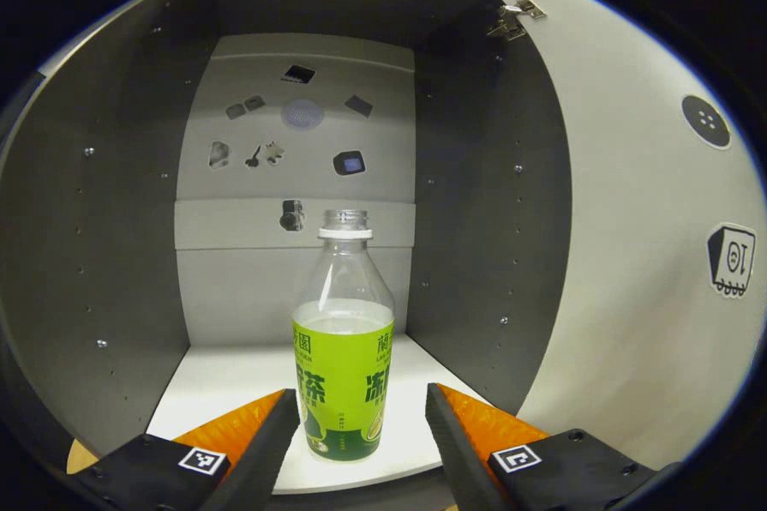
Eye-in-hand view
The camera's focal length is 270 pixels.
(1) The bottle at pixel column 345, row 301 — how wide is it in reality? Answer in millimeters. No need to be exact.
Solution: around 55 millimetres
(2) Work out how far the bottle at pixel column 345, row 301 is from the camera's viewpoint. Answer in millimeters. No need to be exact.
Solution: around 152 millimetres
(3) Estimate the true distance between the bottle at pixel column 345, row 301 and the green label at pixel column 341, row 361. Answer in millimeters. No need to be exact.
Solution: around 38 millimetres
